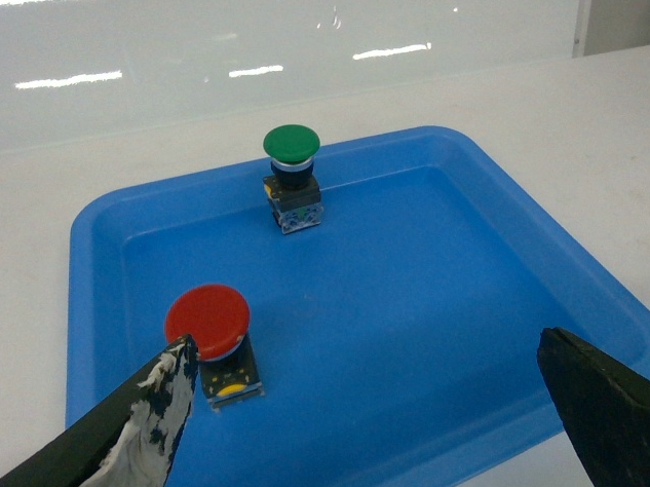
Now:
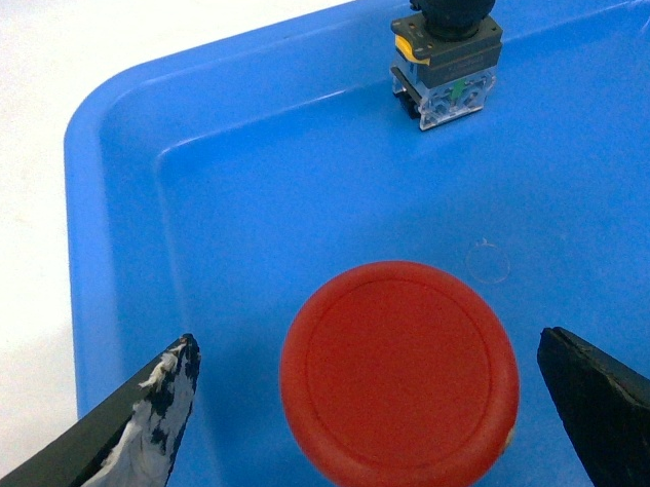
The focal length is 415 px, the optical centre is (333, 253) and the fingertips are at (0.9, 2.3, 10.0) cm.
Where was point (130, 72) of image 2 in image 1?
[113, 193]
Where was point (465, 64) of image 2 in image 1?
[301, 201]
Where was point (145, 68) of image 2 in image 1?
[122, 191]
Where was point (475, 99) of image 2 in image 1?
[315, 217]
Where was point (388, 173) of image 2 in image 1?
[261, 257]
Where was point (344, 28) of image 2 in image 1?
[242, 176]
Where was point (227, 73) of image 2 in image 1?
[170, 196]
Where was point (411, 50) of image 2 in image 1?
[270, 193]
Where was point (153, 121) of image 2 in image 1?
[124, 221]
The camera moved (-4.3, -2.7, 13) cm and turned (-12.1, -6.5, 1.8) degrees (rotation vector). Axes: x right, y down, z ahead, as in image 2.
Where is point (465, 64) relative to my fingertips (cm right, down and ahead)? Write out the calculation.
In image 1: (301, 201)
Lens distortion: small
Without the rotation = (301, 201) rotated by (12.1, 6.5, -1.8) degrees = (345, 109)
Parallax in x = 345 - 465 = -120 px
Pixels from centre = 345 - 333 = 12 px
Depth = (focal length · move right - pixels from centre · move ahead) / parallax = (415 · (-4.3) - 12 · 13) / (-120) = (-1784.5 - 156) / (-120) = -1940.5 / (-120) = 16.2 cm
Right of the camera = (x - centre x) · depth / focal length = (465 - 333) · 16.2 / 415 = 5.2 cm
Down from the camera = (y - centre y) · depth / focal length = (64 - 253) · 16.2 / 415 = -7.4 cm
Offset = (right, down, depth) - fingertips = (5.2, -7.4, 16.2) - (0.9, 2.3, 10.0) = (4.3, -9.7, 6.2) cm
Between the fingers? no
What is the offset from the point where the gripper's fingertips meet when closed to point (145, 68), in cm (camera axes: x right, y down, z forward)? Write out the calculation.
In image 1: (122, 191)
Lens distortion: small
Without the rotation = (122, 191) rotated by (12.1, 6.5, -1.8) degrees = (166, 109)
Parallax in y = 109 - 68 = 41 px
Pixels from centre = 109 - 253 = -144 px
Depth = (focal length · move down - pixels from centre · move ahead) / parallax = (415 · (-2.7) - (-144) · 13) / 41 = (-1120.5 - (-1872)) / 41 = 751.5 / 41 = 18.3 cm
Right of the camera = (x - centre x) · depth / focal length = (145 - 333) · 18.3 / 415 = -8.3 cm
Down from the camera = (y - centre y) · depth / focal length = (68 - 253) · 18.3 / 415 = -8.2 cm
Offset = (right, down, depth) - fingertips = (-8.3, -8.2, 18.3) - (0.9, 2.3, 10.0) = (-9.2, -10.5, 8.3) cm
Between the fingers? no
